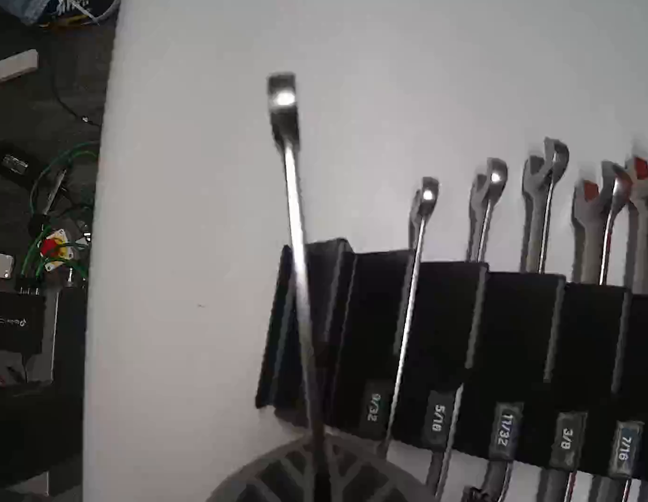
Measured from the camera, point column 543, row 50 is 0.167 m away.
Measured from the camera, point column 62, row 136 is 1.170 m away.
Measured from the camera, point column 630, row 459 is 0.114 m away.
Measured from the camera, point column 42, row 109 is 1.194 m away.
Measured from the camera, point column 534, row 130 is 0.161 m away.
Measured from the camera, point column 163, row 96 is 0.173 m away.
